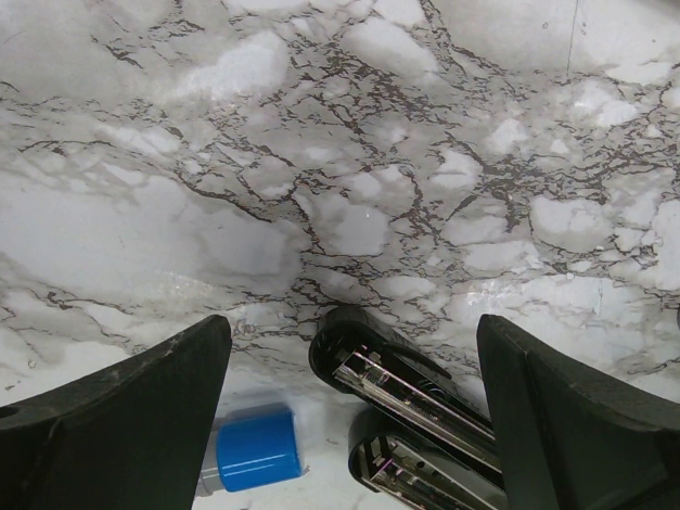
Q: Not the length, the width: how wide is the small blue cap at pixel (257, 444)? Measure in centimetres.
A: 3.1
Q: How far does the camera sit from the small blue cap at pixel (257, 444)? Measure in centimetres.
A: 18.7
